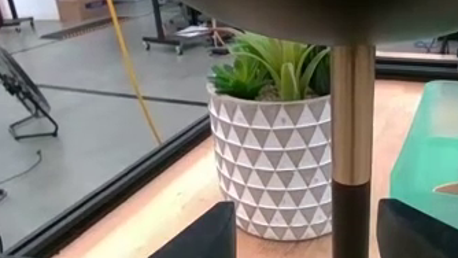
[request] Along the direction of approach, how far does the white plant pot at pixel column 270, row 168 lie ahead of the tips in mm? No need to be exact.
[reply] 231 mm
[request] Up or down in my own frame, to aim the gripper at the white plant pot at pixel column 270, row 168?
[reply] down
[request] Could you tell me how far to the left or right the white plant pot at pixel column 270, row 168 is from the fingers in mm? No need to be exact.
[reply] 5 mm to the left
